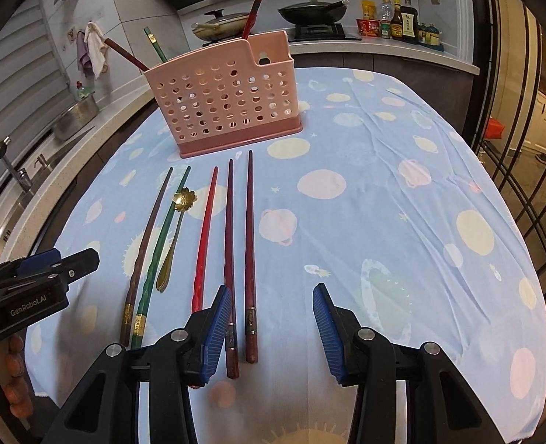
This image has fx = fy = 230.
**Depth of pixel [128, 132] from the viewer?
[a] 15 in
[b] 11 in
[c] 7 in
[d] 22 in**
d

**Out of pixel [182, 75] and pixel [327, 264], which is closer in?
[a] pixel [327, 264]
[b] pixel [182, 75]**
a

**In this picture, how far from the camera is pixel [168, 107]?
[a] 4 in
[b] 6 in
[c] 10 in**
c

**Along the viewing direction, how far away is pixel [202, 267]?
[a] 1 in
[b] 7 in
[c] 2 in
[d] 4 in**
b

